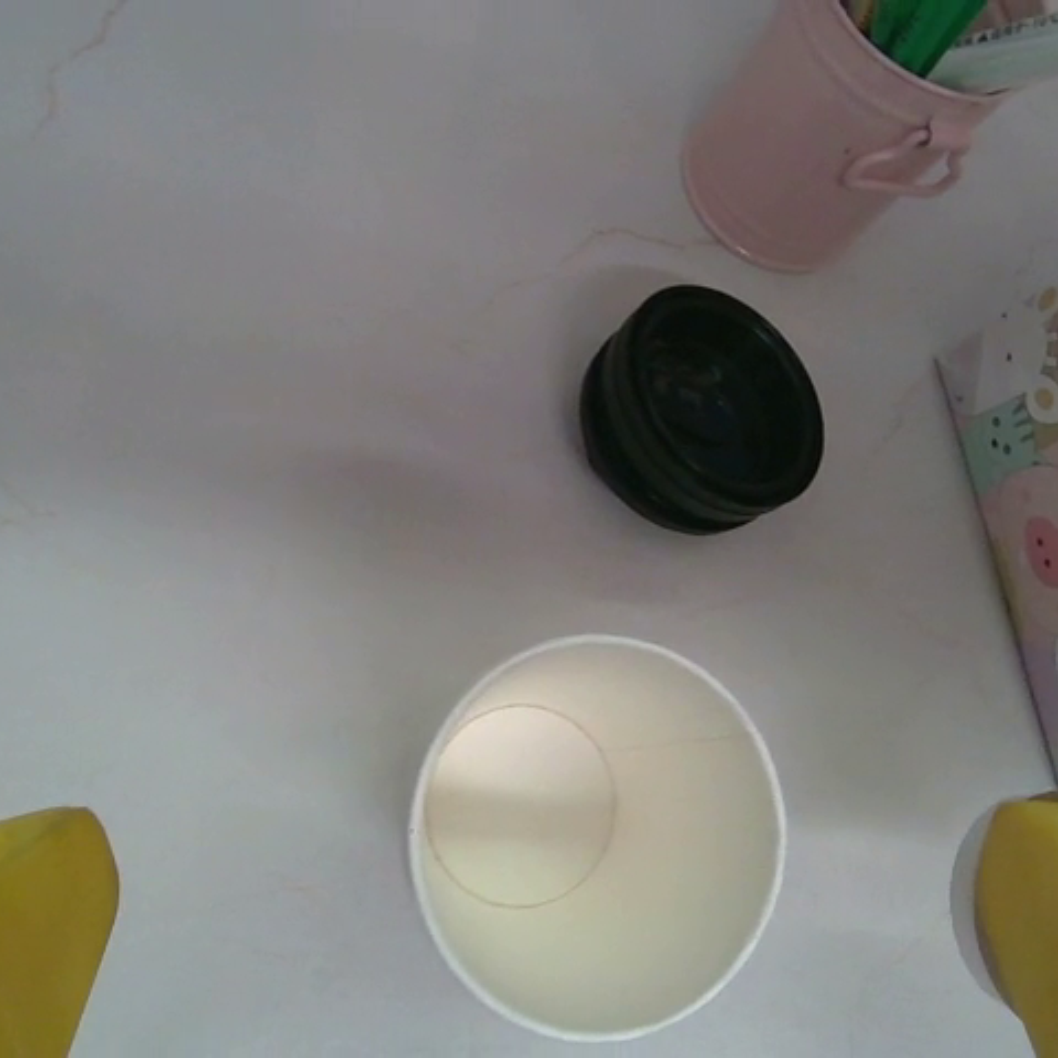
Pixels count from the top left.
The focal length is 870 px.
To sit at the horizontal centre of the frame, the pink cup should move left.
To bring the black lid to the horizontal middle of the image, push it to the left.
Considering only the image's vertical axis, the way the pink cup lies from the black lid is up.
